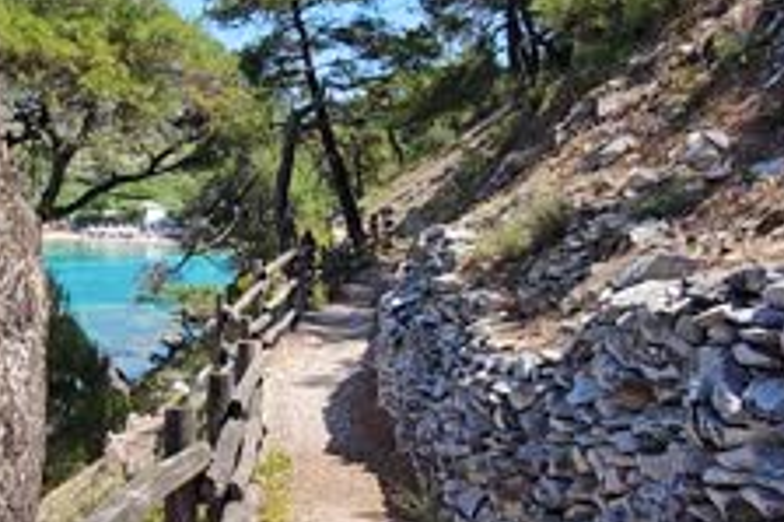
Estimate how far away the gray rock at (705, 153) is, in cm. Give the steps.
Endpoints: (678, 155), (732, 155)
Real span ≈ 30.6 cm
Span in the image = 732 - 678 = 54 px
Focal length ≈ 1280 px
Depth = focal length * real span / span in the image = 1280 * 30.6 / 54 = 725.3 cm
